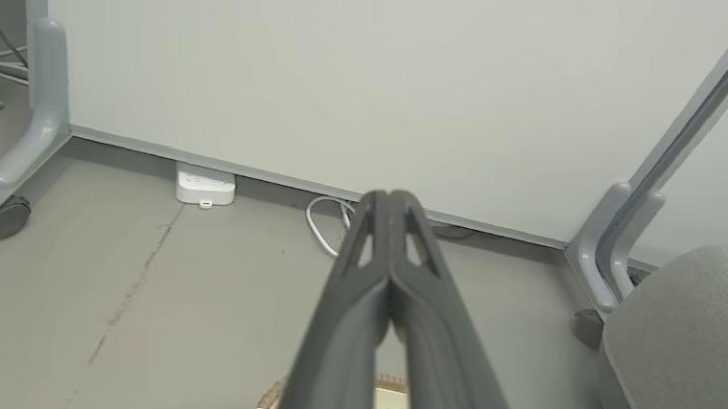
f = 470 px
**In three-dimensional space, how far apart are the spot at x=84, y=305 and the spot at x=566, y=383?
A) 70.3 centimetres B) 34.6 centimetres**
A

**Next, the distance between the spot at x=98, y=109 and the spot at x=9, y=156.
A) 20.1 centimetres B) 13.4 centimetres**
B

**Is the spot at x=4, y=361 further back in the scene than the spot at x=583, y=56?
A) No B) Yes**
A

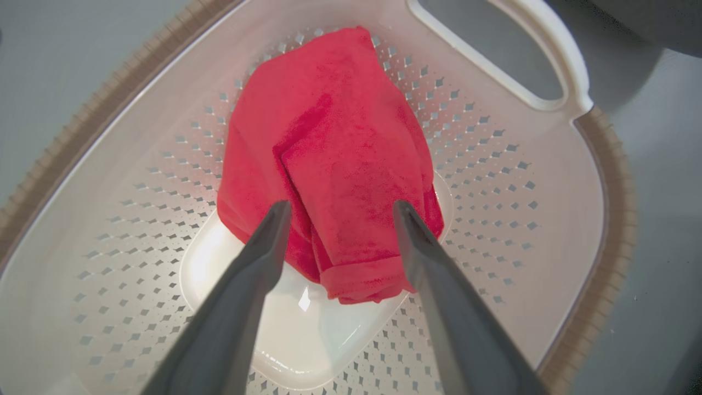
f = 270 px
**In three-dimensional space, how far apart are the spot at x=645, y=127 and the spot at x=84, y=17?
A) 43.3 centimetres B) 98.9 centimetres C) 65.5 centimetres**
C

**Next, the distance between the spot at x=56, y=142 and the spot at x=644, y=190.
A) 48.9 centimetres B) 79.6 centimetres C) 129.6 centimetres D) 211.0 centimetres**
A

**Is the spot at x=412, y=307 further back in the scene than the spot at x=645, y=127?
A) Yes B) No**
B

